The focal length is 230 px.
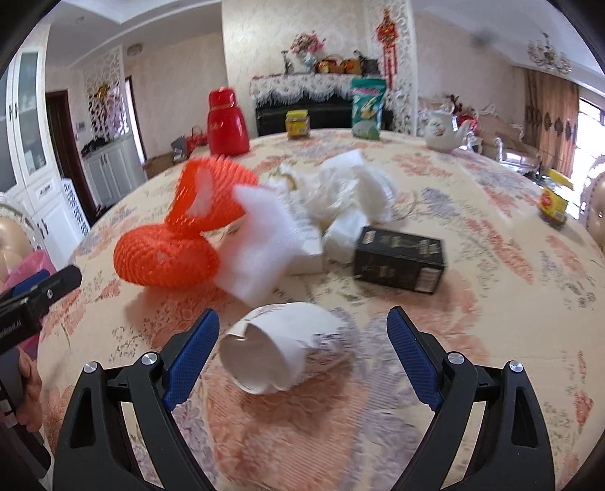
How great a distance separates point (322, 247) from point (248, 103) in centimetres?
275.2

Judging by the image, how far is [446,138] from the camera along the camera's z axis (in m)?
0.60

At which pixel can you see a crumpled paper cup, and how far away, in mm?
(272, 351), 114 mm

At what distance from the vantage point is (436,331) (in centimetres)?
16.2

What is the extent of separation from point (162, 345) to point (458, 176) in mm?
633

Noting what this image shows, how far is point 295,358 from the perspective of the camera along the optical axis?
0.11 meters

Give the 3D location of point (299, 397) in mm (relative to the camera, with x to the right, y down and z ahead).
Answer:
(-3, 99, 134)

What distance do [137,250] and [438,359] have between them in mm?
229

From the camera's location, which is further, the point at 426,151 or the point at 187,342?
the point at 426,151

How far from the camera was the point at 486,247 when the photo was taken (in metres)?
0.24

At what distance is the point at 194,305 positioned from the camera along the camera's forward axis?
0.20 meters

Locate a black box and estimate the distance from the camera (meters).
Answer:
(399, 261), 0.189 meters

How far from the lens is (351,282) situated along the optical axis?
8.63 inches

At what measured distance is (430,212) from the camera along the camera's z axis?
319 mm

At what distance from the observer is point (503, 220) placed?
29.3 cm

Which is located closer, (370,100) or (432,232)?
(432,232)

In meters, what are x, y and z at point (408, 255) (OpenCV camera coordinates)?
(0.088, 0.005, 0.185)

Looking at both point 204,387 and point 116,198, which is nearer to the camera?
point 204,387

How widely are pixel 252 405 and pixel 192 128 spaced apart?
430.8cm
